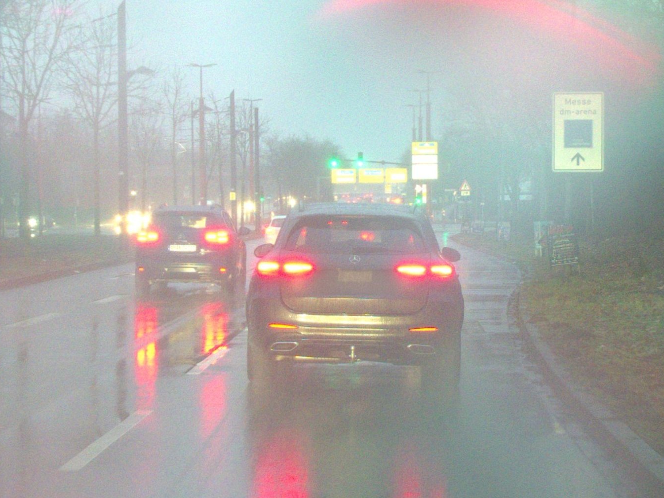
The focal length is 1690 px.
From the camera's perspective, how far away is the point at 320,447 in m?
13.6

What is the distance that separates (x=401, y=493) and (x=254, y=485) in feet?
3.86

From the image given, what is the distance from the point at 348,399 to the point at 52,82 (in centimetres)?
2886

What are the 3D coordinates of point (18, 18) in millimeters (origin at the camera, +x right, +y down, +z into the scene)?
(-6166, -4501, 33237)

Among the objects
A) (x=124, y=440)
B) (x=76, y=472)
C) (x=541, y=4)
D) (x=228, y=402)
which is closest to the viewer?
(x=76, y=472)

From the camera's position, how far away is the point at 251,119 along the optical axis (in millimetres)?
13614

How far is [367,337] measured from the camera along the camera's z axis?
13.7m

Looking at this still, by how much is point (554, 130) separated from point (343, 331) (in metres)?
23.2

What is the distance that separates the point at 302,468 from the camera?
44.7 ft

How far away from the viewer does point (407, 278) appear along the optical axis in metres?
13.7

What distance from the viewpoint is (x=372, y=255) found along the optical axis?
13.7m

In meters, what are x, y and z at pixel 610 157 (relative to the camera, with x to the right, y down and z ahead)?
(5.94, -1.94, 36.03)

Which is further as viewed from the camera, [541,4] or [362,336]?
[541,4]

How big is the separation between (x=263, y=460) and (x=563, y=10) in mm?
23977

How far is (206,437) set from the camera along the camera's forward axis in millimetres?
13564

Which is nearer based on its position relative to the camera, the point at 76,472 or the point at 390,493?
the point at 76,472

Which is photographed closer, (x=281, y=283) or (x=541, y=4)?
(x=281, y=283)

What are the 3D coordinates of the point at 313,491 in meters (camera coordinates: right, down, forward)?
(-0.15, 1.93, 13.60)

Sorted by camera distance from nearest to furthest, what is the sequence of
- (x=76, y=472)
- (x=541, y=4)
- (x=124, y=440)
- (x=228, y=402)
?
(x=76, y=472)
(x=124, y=440)
(x=228, y=402)
(x=541, y=4)

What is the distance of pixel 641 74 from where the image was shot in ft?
118

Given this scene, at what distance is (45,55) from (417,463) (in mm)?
29149

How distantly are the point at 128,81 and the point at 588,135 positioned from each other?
19.1m

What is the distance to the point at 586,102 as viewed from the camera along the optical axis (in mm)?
36109
